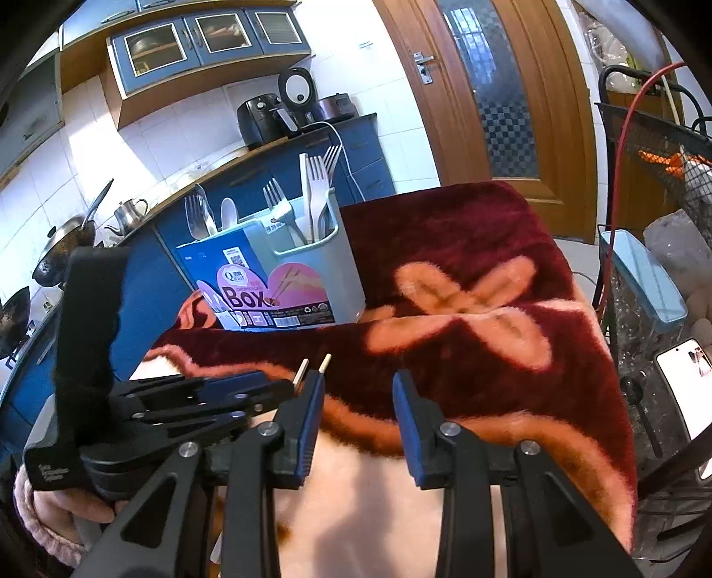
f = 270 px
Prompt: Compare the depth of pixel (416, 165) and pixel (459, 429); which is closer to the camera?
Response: pixel (459, 429)

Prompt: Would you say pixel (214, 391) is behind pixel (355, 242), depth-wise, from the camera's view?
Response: no

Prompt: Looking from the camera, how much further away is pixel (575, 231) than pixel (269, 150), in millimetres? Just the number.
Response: 170

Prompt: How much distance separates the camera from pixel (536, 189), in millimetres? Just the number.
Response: 1026

